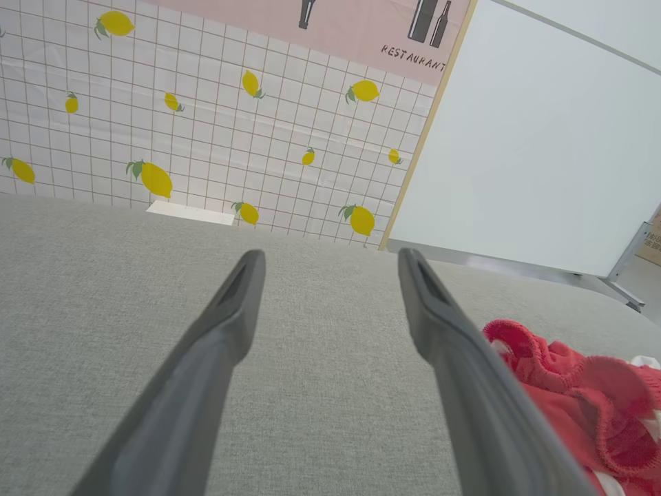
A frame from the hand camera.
Q: How far back is the point at 155,91 relative to the point at 493,308, as seen by the camera? I need it in mm.
A: Roughly 332 millimetres.
Q: How far back is the point at 333,56 relative to the point at 112,279, as seen by the camera? I need it in mm.
A: Roughly 488 millimetres.
Q: How far back is the point at 532,180 relative to the point at 79,111, as seen by the camera? I need it in mm.
A: Roughly 401 millimetres.
Q: What distance separates the lemon-print grid wall @ 153,118 from the camera? I need it in mm.
A: The depth is 792 millimetres.
Q: Compute the depth of the point at 489,251 in camera coordinates. I need it in mm.
A: Estimated at 1298 millimetres.
Q: Now find how far the lemon-print grid wall @ 153,118 is from the point at 333,56. I need it in mm.
A: About 466 millimetres, straight-line.
Q: Judging from the image, how far is the point at 493,308 from the point at 489,251? I need it in mm.
A: Straight line: 957 millimetres.
